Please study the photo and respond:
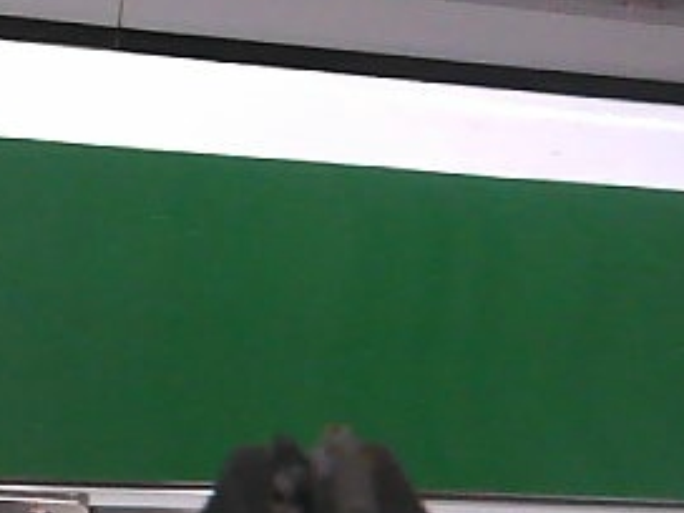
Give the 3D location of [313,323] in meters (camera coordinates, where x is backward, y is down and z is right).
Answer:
(-0.384, 0.021, -0.009)

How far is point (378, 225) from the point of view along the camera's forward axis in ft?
1.400

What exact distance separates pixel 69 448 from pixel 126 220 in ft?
0.325

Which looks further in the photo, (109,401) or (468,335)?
(468,335)

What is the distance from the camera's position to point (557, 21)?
63.1cm

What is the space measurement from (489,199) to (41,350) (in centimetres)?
17.6

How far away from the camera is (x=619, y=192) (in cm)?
46.6

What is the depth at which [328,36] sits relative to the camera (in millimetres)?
626

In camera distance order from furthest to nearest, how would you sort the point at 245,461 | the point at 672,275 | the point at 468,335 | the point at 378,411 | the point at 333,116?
1. the point at 333,116
2. the point at 672,275
3. the point at 468,335
4. the point at 378,411
5. the point at 245,461

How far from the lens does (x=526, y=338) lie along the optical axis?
39.6 cm

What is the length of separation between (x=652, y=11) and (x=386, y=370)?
0.327 meters

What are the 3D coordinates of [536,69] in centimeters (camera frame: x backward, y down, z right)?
(-65.1, -9.9, 10.2)

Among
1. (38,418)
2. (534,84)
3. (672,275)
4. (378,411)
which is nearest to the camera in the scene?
(38,418)

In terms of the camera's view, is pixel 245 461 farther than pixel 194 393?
No

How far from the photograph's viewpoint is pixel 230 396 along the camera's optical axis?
1.163 feet

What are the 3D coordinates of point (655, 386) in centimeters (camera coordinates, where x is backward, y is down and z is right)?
(-39.0, 4.0, 9.8)

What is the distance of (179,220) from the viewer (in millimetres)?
410

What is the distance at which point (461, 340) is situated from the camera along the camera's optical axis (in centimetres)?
38.9

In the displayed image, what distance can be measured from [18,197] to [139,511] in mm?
128

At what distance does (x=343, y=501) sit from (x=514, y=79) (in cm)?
57.5

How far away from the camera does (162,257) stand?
0.395m

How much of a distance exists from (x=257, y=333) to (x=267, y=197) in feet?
0.222

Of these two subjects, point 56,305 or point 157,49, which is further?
point 157,49
